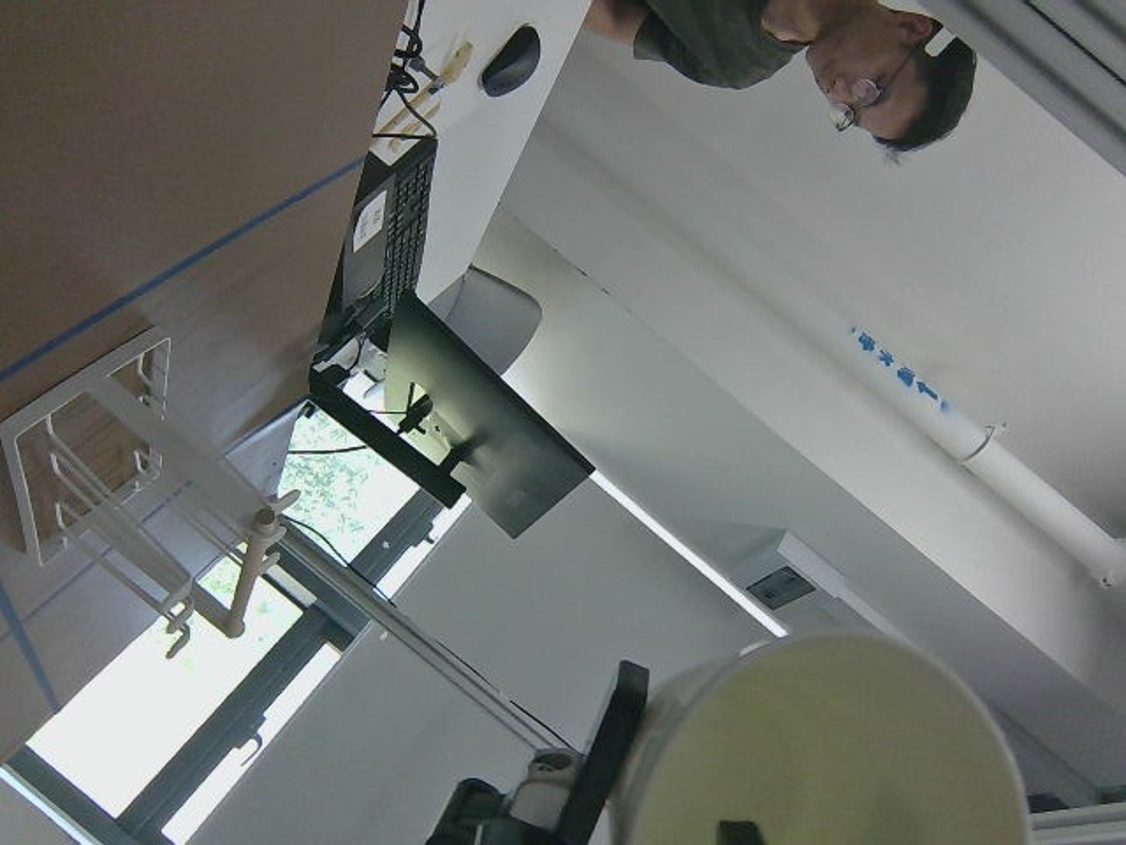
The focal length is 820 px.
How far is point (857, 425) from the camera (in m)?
2.479
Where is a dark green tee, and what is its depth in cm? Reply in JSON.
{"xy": [716, 43], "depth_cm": 145.4}
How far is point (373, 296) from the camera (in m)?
1.258
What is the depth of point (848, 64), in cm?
130.7
